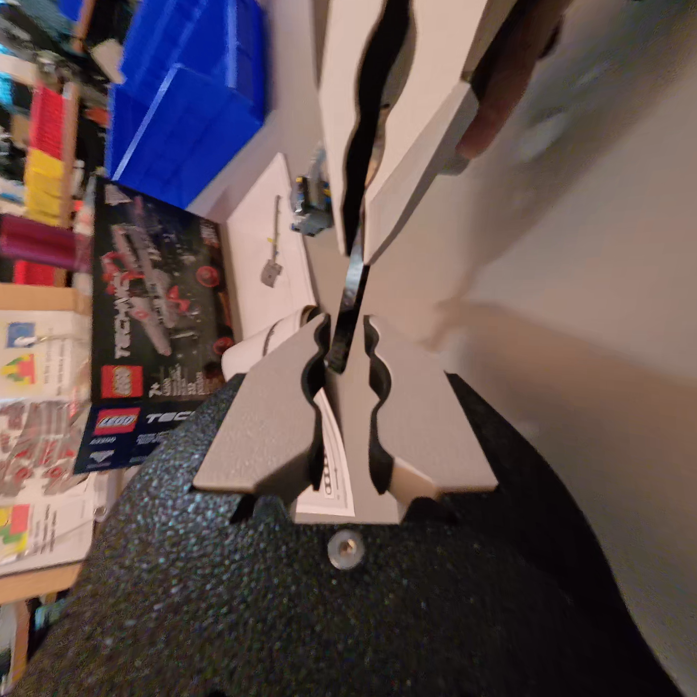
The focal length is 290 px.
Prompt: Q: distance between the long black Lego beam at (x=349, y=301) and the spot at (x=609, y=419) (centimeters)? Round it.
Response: 14 cm

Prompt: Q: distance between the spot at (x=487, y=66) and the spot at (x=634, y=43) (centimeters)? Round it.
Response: 14 cm

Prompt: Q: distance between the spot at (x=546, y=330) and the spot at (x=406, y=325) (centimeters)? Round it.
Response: 9 cm

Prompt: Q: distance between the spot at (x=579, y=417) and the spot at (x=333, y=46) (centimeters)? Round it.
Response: 20 cm

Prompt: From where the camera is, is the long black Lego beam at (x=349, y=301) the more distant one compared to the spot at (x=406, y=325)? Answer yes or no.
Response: No

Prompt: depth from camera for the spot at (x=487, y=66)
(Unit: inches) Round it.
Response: 3 in

